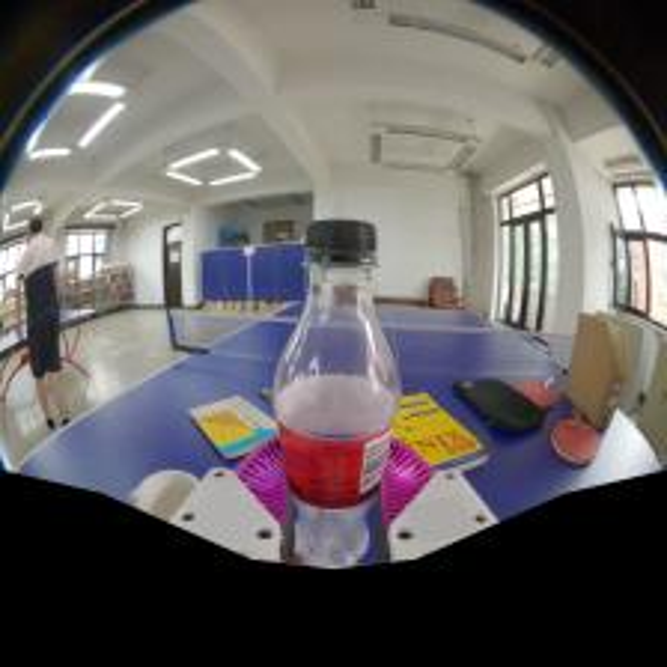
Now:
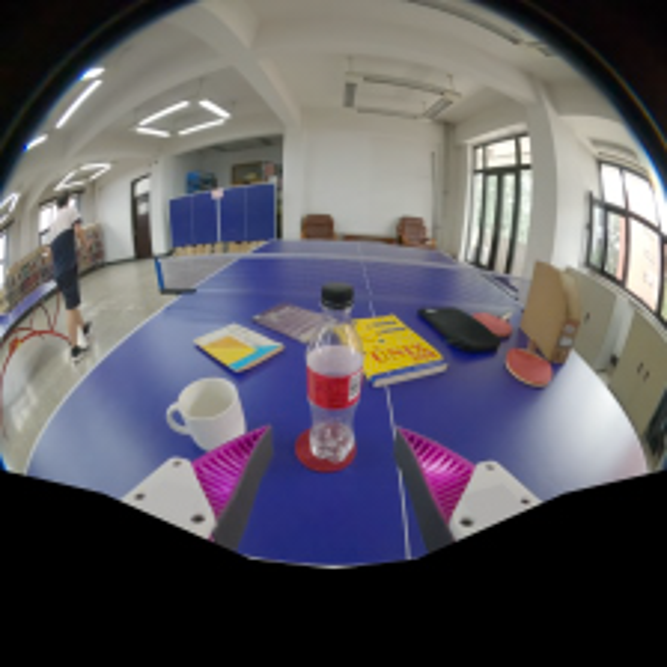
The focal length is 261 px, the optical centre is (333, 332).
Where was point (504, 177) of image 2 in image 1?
[530, 225]
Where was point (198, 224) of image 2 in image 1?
[229, 280]
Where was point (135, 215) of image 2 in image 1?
[166, 262]
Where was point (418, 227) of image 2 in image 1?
[449, 288]
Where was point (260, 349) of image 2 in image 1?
[260, 432]
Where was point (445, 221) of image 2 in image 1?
[474, 280]
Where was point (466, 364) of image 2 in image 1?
[508, 449]
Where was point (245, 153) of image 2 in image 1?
[277, 211]
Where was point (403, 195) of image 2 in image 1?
[433, 254]
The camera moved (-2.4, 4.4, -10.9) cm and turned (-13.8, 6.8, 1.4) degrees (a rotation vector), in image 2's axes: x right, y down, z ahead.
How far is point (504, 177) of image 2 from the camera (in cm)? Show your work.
In image 1: (530, 225)
Lens distortion: too large to triangulate
Estimated depth ≈ 329.4 cm
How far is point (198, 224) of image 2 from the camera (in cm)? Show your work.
In image 1: (229, 280)
Lens distortion: too large to triangulate
Estimated depth ≈ 557.2 cm
